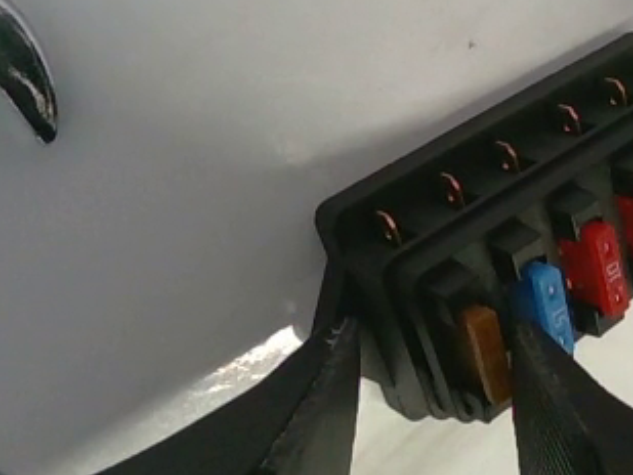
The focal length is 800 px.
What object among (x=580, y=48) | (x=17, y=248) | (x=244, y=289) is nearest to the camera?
(x=17, y=248)

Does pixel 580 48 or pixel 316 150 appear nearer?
pixel 316 150

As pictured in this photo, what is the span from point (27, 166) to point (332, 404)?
6.0 centimetres

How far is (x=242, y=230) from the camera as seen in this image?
0.496 ft

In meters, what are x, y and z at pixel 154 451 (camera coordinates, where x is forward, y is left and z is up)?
(0.088, 0.017, -0.023)

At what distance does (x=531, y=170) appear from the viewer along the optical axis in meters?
0.153

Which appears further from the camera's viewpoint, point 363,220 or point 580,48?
point 580,48

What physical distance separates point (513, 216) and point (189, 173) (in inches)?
2.31

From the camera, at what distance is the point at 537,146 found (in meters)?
0.159

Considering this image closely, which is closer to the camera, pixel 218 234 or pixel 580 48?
pixel 218 234

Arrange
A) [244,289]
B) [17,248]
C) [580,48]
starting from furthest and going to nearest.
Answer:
[580,48] → [244,289] → [17,248]

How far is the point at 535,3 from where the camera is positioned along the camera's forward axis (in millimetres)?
170

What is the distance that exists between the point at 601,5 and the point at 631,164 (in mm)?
47

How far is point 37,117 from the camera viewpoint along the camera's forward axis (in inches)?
5.01

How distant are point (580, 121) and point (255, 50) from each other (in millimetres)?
69

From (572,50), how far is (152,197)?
3.94 inches

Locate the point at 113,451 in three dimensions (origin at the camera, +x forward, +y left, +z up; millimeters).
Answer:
(150, 36, -38)

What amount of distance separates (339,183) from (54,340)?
0.190 feet

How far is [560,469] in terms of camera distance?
9.5 centimetres

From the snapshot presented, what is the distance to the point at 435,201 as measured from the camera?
0.506ft

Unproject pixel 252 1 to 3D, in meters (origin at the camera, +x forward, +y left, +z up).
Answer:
(0.142, 0.011, 0.041)

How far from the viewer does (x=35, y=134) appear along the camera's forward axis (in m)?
0.128

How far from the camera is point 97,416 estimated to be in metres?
0.147
